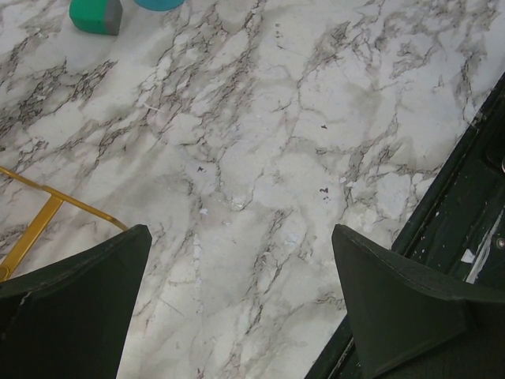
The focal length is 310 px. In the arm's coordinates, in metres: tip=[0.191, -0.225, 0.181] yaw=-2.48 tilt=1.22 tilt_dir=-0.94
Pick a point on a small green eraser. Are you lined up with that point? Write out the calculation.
Small green eraser: at (93, 16)
Spot straight below the gripper: (232, 270)
Offset right in the picture ≈ -0.170 m
Offset up in the picture ≈ 0.280 m
Picture right, in the arm's axes = (cos(yaw), sin(yaw)) = (cos(-2.48), sin(-2.48)) = (-0.789, -0.614)
Picture up, in the arm's axes = (-sin(yaw), cos(yaw)) = (0.614, -0.789)
Move = offset right × picture right + offset up × picture up = -0.170 × (-0.789, -0.614) + 0.280 × (0.614, -0.789) = (0.306, -0.117) m
New position = tip + move = (0.191, -0.225) + (0.306, -0.117) = (0.497, -0.342) m
Length of the move = √(0.306² + (-0.117)²) = 0.328 m
Lined up (within 0.02 m)? 0.328 ≥ 0.02, so no
